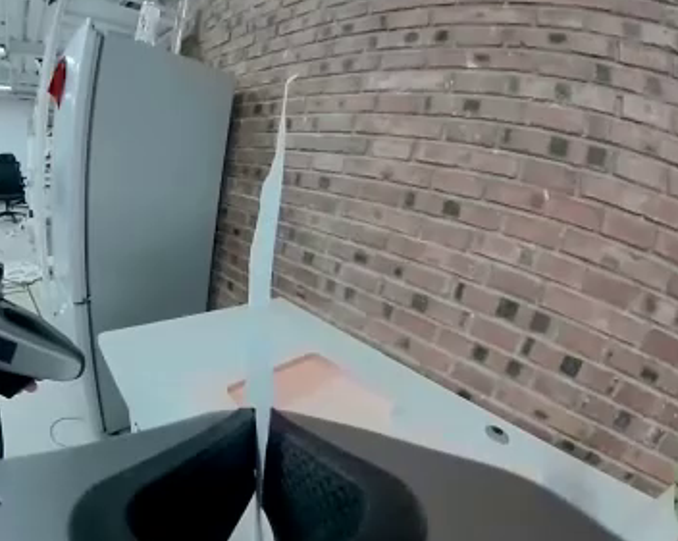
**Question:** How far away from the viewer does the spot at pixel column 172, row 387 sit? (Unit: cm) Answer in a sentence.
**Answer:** Seen from the camera, the spot at pixel column 172, row 387 lies at a depth of 45.8 cm.

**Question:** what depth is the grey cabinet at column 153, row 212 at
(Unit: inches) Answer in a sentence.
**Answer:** The range from the camera to the grey cabinet at column 153, row 212 is 32.4 in.

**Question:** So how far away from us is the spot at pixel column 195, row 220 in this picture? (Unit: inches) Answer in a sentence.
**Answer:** The camera sees the spot at pixel column 195, row 220 at a depth of 38.8 in.

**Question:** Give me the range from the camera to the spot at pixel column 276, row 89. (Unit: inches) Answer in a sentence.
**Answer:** From where the picture was taken, the spot at pixel column 276, row 89 is about 36.6 in away.

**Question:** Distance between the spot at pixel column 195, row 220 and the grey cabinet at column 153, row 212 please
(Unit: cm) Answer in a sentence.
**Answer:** The distance of the spot at pixel column 195, row 220 from the grey cabinet at column 153, row 212 is about 18.0 cm.

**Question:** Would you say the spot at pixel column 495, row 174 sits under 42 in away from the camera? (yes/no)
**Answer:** yes

